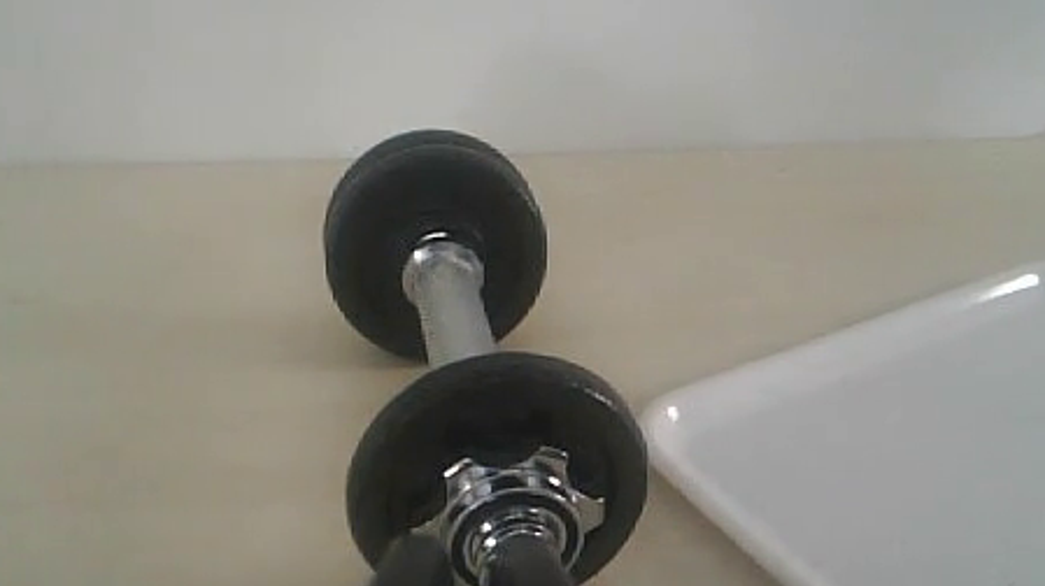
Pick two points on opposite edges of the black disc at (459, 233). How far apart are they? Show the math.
Physical size ≈ 9.1 cm
Edges: (326, 270), (539, 212)
Apparent size = √((539 − 326)² + (270 − 212)²) = 221 px
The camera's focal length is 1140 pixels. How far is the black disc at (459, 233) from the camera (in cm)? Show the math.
Distance = focal length × physical size ÷ apparent size = 1140 × 9.1 ÷ 221 = 46.9 cm
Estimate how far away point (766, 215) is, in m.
0.612
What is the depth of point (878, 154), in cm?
67.6
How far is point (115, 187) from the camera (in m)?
0.656
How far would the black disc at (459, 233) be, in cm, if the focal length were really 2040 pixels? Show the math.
Distance = focal length × physical size ÷ apparent size = 2040 × 9.1 ÷ 221 = 84.0 cm
